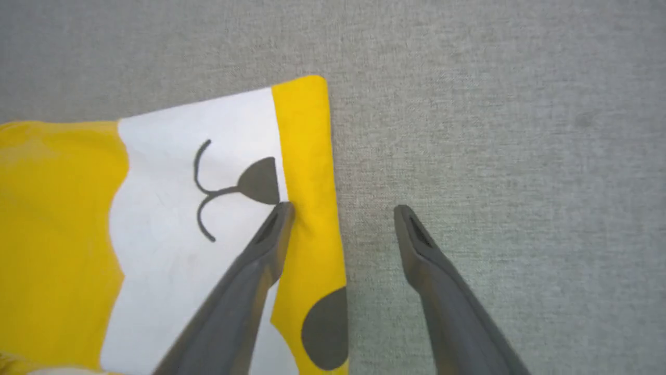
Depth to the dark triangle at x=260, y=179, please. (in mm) approximately 125 millimeters
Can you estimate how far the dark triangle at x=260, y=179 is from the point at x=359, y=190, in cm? approximately 4.8 centimeters
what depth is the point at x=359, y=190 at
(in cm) approximately 11.6 centimeters
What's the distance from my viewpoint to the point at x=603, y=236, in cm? approximately 10.1 centimeters
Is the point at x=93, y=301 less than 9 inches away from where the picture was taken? yes
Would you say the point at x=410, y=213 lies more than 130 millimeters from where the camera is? no
